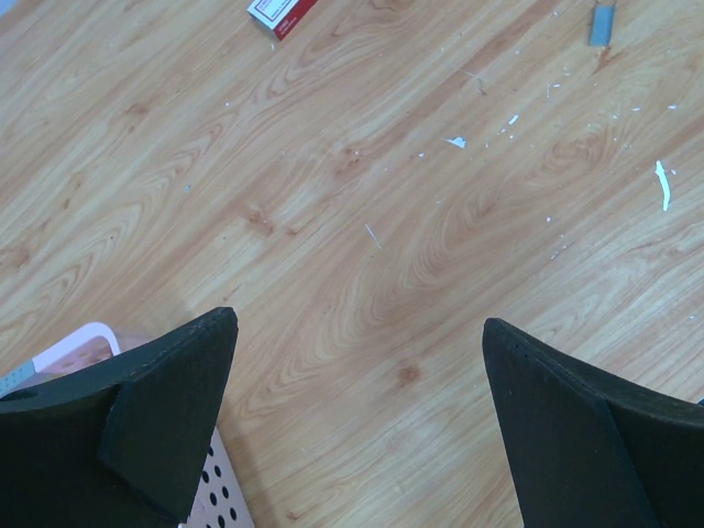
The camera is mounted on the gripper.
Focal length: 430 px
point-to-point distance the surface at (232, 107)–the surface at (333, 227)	6.0 inches
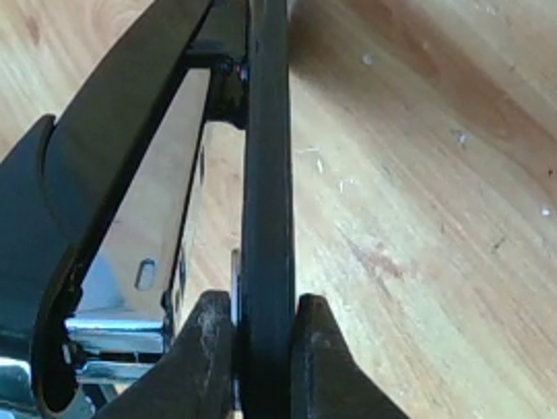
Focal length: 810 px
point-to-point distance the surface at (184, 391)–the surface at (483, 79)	5.0 inches
